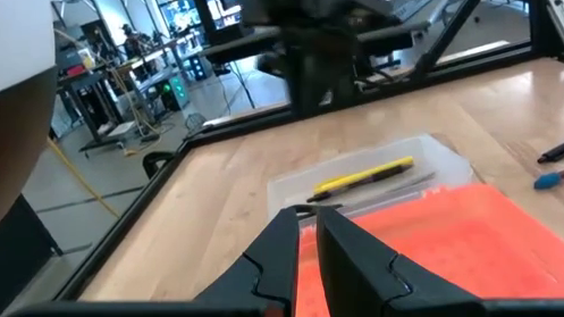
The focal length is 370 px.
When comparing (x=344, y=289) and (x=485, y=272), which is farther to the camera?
(x=485, y=272)

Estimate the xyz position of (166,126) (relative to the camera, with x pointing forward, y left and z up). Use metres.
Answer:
(4.242, 1.355, 0.371)

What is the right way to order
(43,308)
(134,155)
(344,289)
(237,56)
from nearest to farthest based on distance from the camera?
(43,308) → (344,289) → (237,56) → (134,155)

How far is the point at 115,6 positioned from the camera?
431.0cm

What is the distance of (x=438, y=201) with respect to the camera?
1.271ft

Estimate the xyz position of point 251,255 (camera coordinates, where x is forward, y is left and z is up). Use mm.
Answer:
(75, 6, -20)

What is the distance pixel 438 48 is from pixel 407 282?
75.2 cm

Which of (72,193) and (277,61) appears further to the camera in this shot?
(72,193)

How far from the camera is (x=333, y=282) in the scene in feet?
0.29

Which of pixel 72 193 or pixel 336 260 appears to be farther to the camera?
pixel 72 193

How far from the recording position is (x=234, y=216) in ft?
1.72

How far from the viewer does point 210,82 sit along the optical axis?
4662 mm

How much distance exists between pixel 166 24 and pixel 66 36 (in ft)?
3.74

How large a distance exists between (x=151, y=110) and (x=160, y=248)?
13.734 feet

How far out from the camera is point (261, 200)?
53.9 centimetres

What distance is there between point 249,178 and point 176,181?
17.8 cm

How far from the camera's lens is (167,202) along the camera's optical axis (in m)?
0.63

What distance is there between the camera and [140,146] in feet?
13.83

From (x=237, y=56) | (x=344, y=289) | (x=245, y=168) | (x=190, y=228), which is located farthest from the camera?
(x=237, y=56)

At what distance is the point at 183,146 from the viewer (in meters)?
0.83

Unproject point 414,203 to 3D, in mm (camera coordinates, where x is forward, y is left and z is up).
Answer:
(393, -140, -48)

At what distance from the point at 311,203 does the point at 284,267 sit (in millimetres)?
417

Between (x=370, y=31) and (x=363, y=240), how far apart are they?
0.95 m
